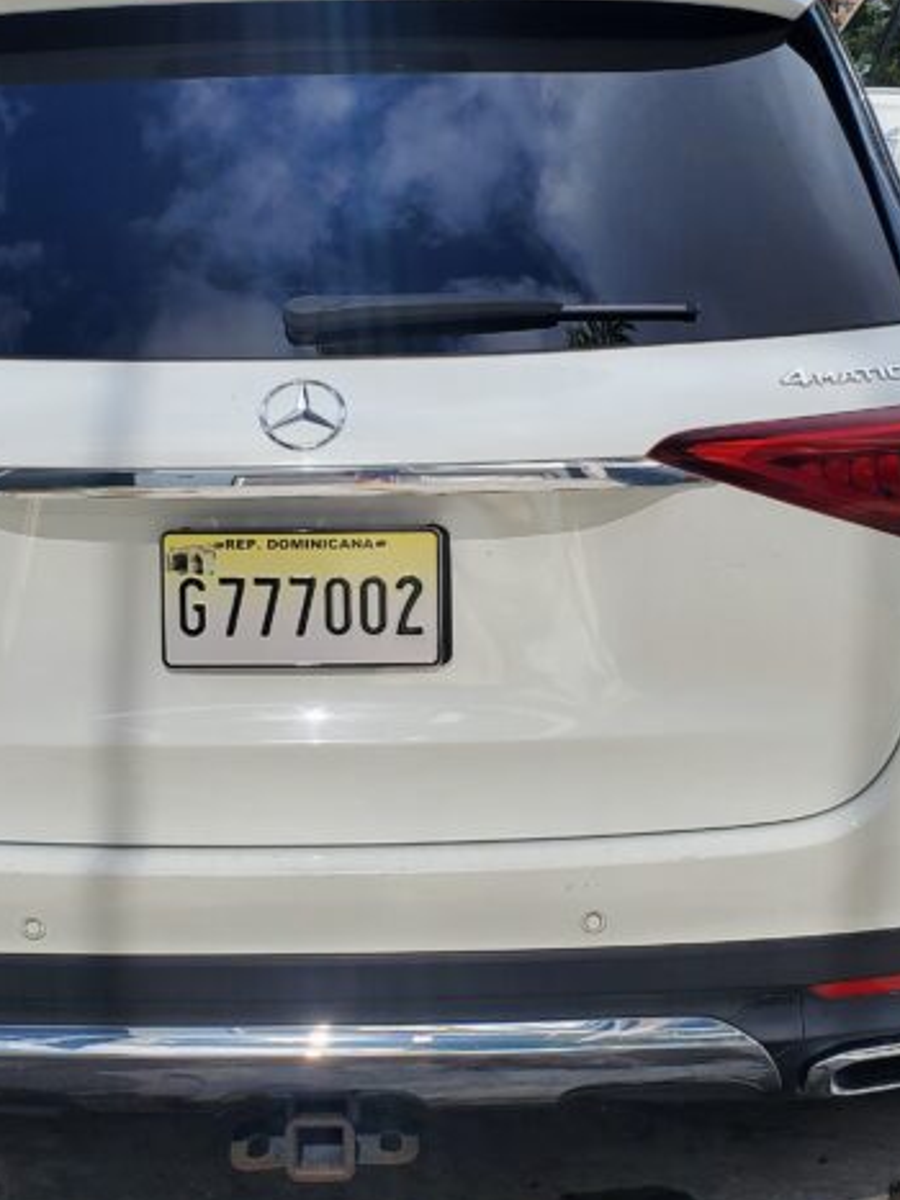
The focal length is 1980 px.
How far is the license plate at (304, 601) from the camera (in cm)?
217.0
